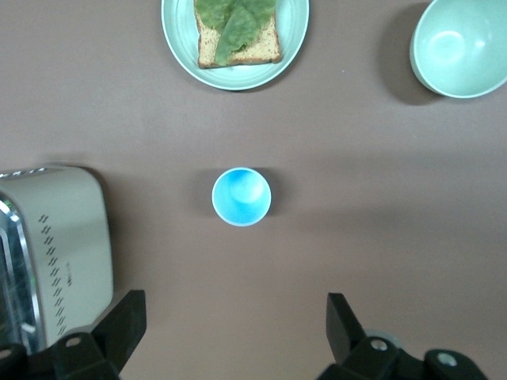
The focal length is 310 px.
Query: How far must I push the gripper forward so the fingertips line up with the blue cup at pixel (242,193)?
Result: 32 cm.
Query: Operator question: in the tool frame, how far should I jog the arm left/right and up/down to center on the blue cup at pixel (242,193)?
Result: Left: 1 cm, up: 3 cm.
